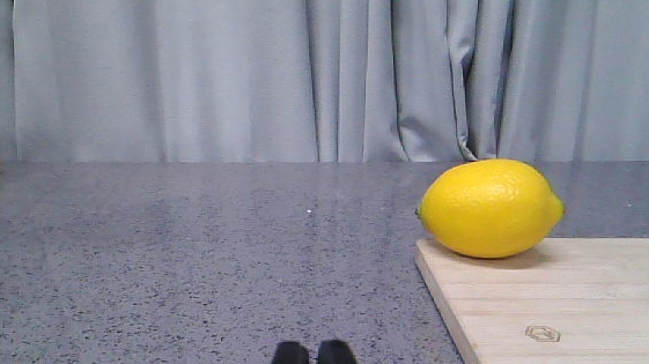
How wide is the lemon, for grasping purposes, in inches? Leave out the unit.

2.9

